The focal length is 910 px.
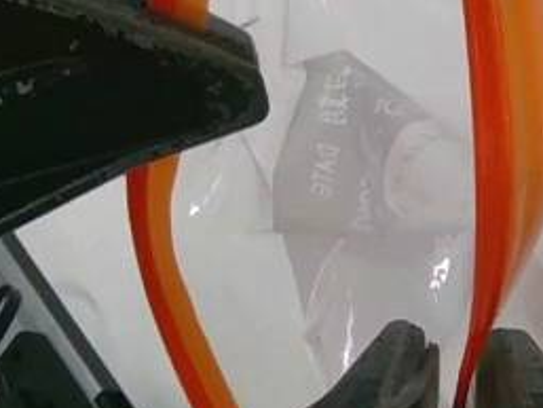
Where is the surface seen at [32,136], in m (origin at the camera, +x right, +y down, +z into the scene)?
(-0.040, -0.012, 0.172)

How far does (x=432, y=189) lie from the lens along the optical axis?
15.81 inches

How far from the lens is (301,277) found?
1.427 feet

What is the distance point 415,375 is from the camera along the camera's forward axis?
0.116 metres

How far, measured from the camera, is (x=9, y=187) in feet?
0.579

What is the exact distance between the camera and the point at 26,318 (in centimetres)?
53.7

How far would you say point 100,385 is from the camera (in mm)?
496

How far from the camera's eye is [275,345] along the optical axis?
1.434 ft

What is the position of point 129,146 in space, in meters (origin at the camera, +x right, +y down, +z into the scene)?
(-0.025, -0.010, 0.180)

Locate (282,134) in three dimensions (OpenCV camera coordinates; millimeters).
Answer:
(7, -34, 460)

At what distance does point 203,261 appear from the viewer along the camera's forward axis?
1.560 feet

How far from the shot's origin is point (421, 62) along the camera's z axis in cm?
42.2
